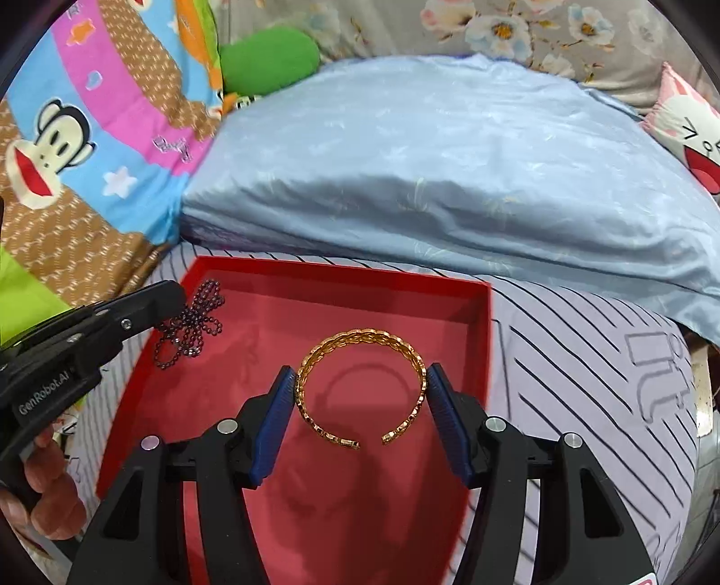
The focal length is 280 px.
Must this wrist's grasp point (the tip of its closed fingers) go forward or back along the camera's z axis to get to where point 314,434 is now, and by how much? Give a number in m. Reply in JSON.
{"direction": "forward", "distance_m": 0.037}

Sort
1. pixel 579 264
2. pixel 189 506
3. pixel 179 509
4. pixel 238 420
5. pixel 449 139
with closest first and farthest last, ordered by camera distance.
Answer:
1. pixel 179 509
2. pixel 238 420
3. pixel 189 506
4. pixel 579 264
5. pixel 449 139

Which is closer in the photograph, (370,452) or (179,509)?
(179,509)

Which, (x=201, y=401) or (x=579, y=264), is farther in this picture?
(x=579, y=264)

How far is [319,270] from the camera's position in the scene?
18.8 cm

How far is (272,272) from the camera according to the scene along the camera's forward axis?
8.09 inches

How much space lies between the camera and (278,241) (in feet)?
1.19

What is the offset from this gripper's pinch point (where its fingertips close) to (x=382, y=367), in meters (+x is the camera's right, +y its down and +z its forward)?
(0.013, 0.007, 0.056)

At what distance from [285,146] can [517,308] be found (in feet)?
1.17

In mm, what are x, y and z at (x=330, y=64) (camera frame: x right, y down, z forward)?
(-105, -825, 695)

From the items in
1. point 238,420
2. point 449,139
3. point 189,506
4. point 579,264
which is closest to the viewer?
point 238,420

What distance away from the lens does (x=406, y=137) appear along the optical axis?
303 millimetres

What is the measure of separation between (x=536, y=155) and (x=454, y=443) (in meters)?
0.34

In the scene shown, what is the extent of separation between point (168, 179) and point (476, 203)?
461 mm

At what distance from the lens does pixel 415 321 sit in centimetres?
19.9

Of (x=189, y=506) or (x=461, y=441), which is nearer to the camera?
(x=461, y=441)

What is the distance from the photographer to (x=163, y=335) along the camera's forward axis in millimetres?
188

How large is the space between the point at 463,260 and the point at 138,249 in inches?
17.01

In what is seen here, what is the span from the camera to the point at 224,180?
1.047 feet

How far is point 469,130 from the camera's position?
0.988ft

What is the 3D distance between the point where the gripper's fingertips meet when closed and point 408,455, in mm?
65

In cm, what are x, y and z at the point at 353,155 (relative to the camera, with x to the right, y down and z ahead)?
(-1.0, -17.0, 29.1)

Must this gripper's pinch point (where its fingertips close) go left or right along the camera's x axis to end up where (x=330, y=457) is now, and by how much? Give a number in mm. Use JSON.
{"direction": "left", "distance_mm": 20}

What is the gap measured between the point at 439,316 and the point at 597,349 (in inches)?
5.33

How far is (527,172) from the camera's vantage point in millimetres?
238

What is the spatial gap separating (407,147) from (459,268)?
0.15 metres

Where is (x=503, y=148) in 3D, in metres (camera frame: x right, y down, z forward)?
(0.172, -0.187, 0.268)
